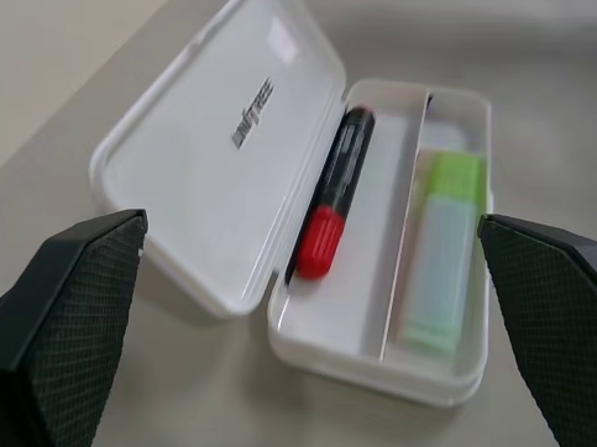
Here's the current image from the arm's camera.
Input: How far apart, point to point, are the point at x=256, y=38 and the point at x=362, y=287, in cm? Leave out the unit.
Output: 13.6
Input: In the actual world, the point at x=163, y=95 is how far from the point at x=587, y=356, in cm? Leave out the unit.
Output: 16.6
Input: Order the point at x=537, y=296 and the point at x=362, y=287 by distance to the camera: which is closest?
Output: point at x=537, y=296
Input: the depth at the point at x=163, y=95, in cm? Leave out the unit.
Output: 18.9
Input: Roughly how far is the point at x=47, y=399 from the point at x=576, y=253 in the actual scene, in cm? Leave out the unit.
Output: 7.7
